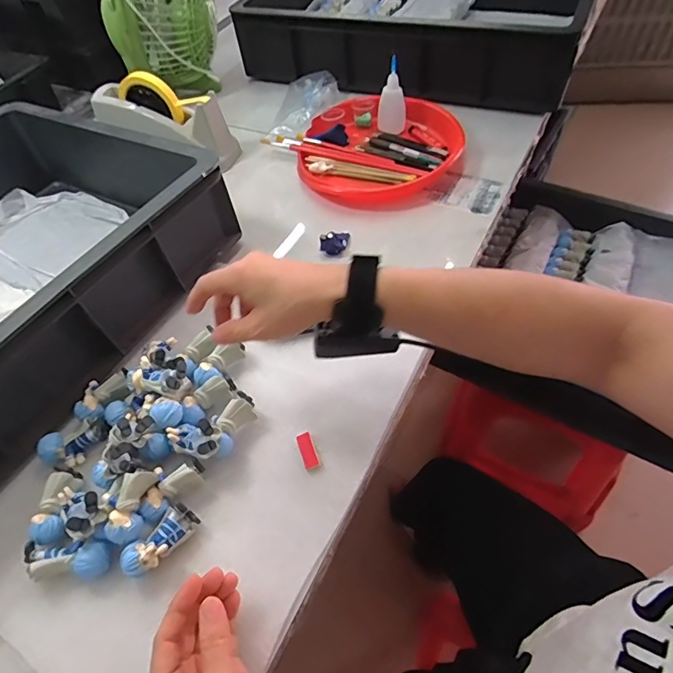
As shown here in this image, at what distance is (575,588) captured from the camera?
568 mm

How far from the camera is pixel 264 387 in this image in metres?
0.469

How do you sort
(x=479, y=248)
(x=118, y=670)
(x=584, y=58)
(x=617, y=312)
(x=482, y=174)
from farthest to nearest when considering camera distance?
(x=584, y=58)
(x=482, y=174)
(x=479, y=248)
(x=118, y=670)
(x=617, y=312)

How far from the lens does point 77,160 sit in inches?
26.14

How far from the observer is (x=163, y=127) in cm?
70.2

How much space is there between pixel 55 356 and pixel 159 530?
0.195 m

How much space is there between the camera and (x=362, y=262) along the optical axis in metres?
0.335

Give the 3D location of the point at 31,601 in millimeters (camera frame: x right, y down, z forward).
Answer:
(-241, 210, 363)

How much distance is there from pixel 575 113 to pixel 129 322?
6.928 ft

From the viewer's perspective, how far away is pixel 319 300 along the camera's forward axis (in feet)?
1.072

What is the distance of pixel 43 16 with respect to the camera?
829 millimetres

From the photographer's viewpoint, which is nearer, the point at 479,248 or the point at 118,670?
the point at 118,670

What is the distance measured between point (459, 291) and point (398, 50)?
607 mm

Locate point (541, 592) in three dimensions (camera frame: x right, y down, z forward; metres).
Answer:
(0.270, 0.337, 0.605)

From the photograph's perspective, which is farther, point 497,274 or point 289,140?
point 289,140

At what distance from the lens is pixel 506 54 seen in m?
0.661

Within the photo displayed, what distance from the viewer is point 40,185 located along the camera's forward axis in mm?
707

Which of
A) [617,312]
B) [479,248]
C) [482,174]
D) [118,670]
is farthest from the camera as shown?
[482,174]

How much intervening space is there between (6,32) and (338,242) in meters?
0.857

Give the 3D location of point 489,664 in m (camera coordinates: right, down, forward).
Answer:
(0.148, 0.317, 0.444)

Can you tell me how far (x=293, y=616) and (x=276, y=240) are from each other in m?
0.430

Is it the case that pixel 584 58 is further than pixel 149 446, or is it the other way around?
pixel 584 58

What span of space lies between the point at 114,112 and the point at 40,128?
0.108 meters
